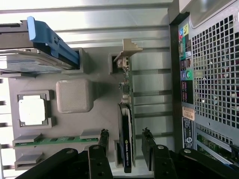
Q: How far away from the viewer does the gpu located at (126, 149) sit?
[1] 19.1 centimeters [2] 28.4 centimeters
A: 1
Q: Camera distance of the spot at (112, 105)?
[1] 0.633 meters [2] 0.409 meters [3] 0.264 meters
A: 3
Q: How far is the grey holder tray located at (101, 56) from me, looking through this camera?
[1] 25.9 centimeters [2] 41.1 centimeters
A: 1
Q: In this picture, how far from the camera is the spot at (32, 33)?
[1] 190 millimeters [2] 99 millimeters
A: 2
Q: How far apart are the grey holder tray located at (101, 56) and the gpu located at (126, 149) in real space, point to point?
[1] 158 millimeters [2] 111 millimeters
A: 1
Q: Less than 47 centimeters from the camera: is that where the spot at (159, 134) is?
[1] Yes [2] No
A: 1
